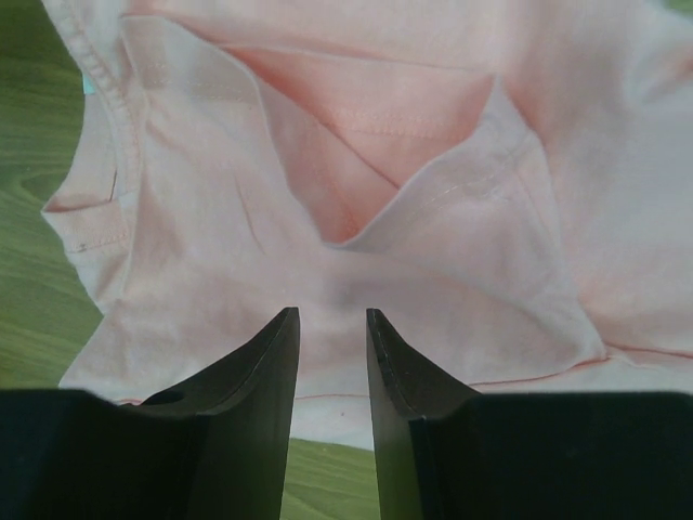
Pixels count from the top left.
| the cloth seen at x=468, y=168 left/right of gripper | right |
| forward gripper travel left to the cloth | 0.033 m |
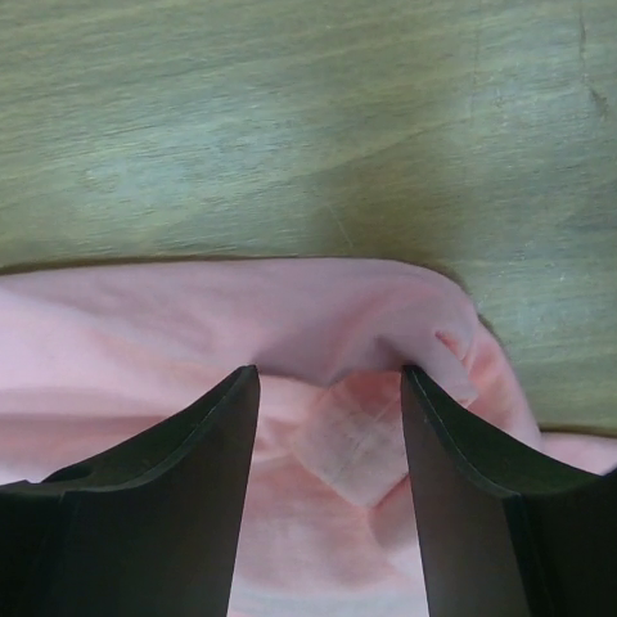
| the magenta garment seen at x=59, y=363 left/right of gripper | left |
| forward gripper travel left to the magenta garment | 0.024 m |
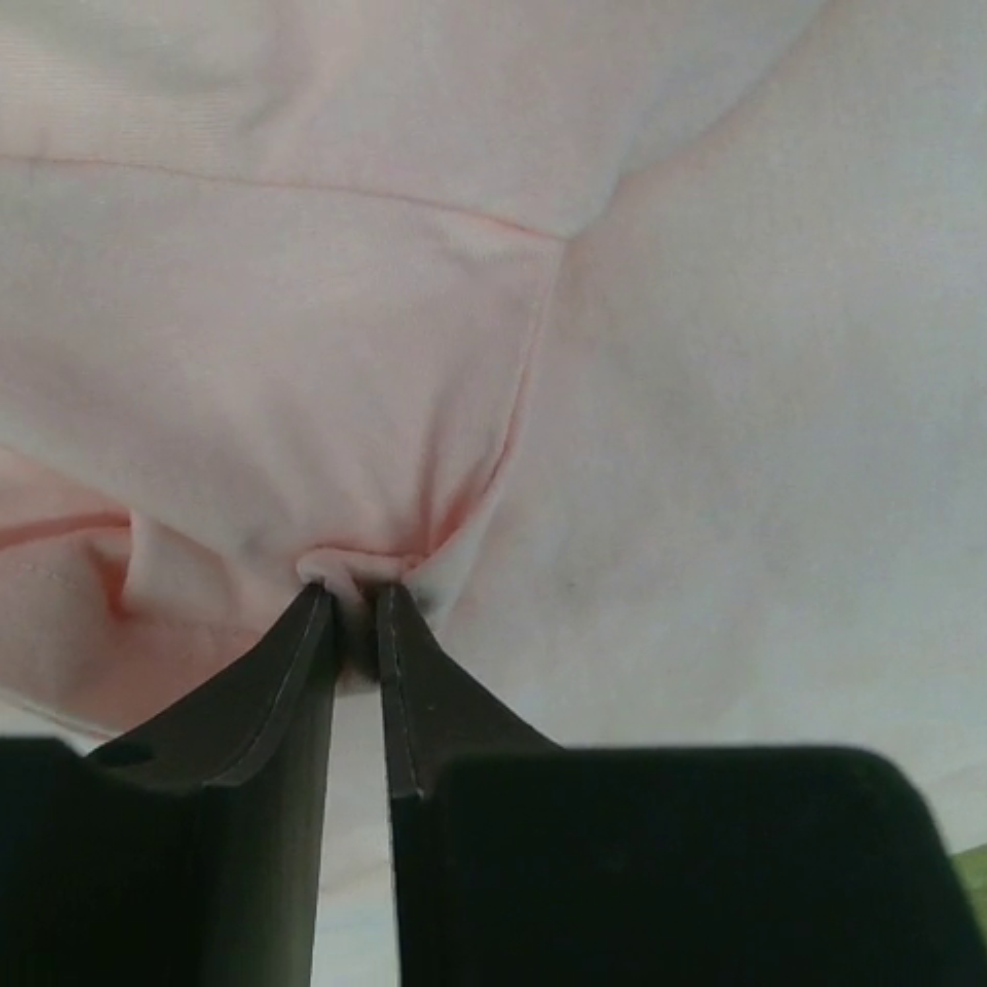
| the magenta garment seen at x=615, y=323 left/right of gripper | right |
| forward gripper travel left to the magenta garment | 0.027 m |
